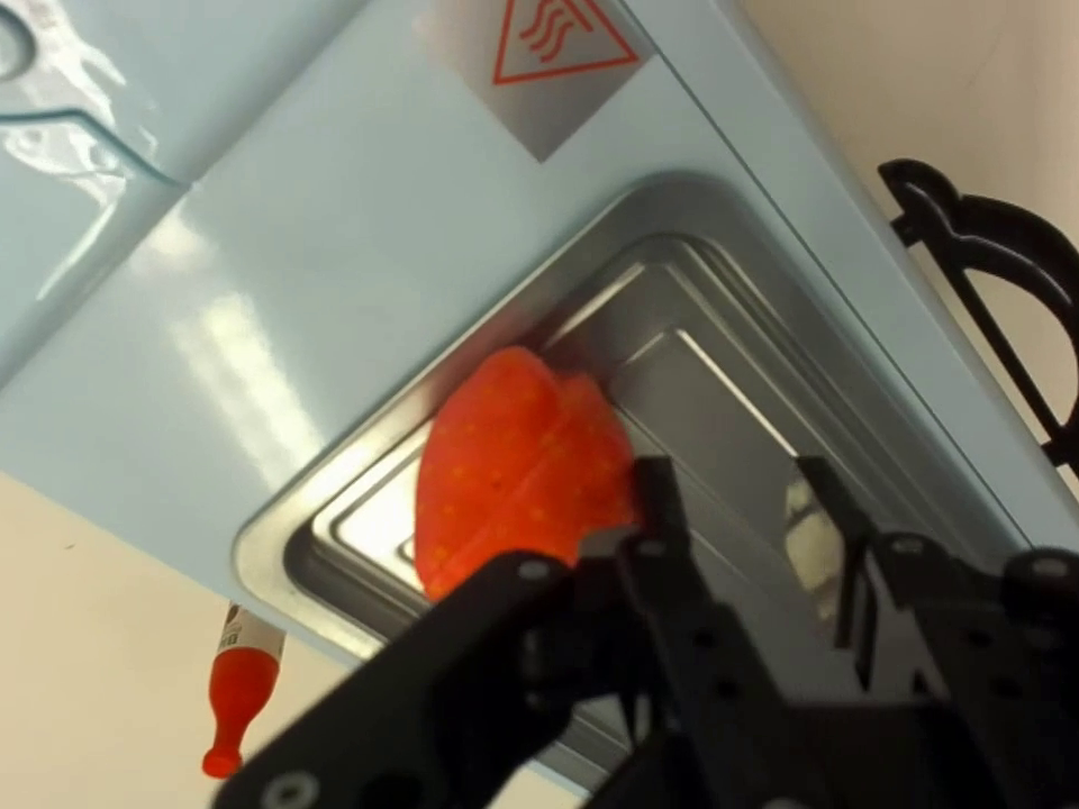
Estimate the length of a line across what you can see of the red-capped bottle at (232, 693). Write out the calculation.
Real span ~ 3.0 cm
Endpoints: (208, 686), (266, 703)
Span in pixels = sqrt((266 - 208)**2 + (703 - 686)**2) = 60 px
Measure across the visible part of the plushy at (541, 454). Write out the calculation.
Real span ~ 4.5 cm
Endpoints: (415, 490), (625, 431)
Span in pixels = sqrt((625 - 415)**2 + (490 - 431)**2) = 218 px
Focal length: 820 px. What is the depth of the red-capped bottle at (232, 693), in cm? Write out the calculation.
Depth = focal length * real span / span in pixels = 820 * 3.0 / 60 = 41.0 cm
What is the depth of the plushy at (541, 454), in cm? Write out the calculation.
Depth = focal length * real span / span in pixels = 820 * 4.5 / 218 = 16.9 cm
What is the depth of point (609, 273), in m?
0.178
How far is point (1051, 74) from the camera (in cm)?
38.1
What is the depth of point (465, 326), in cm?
17.9
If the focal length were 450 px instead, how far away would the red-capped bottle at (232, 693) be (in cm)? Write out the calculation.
Depth = focal length * real span / span in pixels = 450 * 3.0 / 60 = 22.5 cm
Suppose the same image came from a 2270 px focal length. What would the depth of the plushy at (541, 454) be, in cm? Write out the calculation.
Depth = focal length * real span / span in pixels = 2270 * 4.5 / 218 = 46.9 cm
